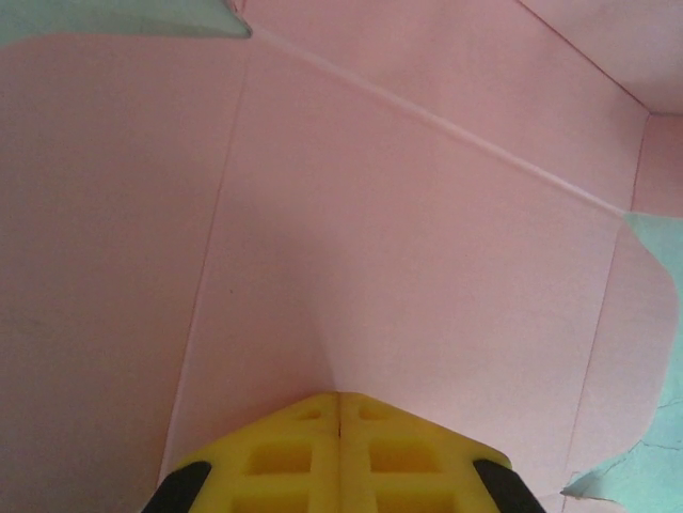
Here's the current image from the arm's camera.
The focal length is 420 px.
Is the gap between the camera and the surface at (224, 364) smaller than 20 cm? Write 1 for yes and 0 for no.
1

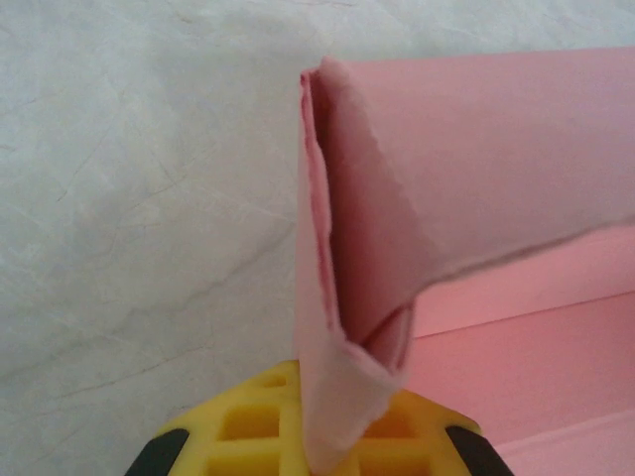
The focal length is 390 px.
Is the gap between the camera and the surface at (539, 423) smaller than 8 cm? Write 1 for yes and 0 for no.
0

